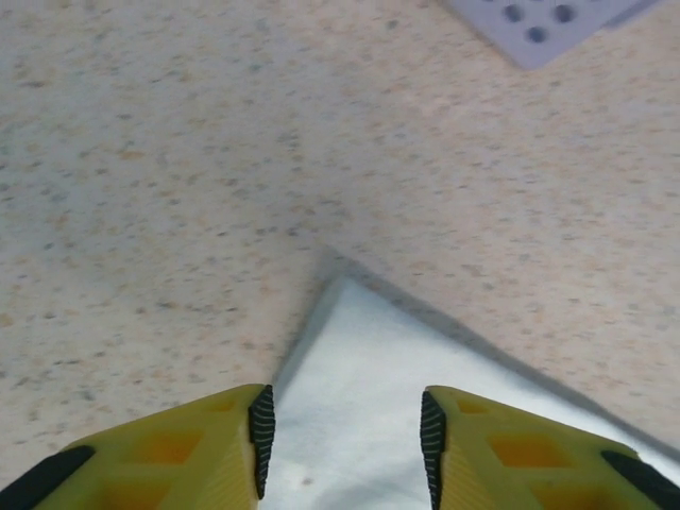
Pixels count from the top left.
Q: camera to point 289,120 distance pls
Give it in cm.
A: about 17.1 cm
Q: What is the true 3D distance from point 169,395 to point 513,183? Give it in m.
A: about 0.178 m
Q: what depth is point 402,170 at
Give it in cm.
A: about 18.4 cm
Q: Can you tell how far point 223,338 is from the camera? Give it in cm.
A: about 15.4 cm
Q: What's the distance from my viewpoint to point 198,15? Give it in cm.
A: about 16.4 cm
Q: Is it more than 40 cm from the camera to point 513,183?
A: no
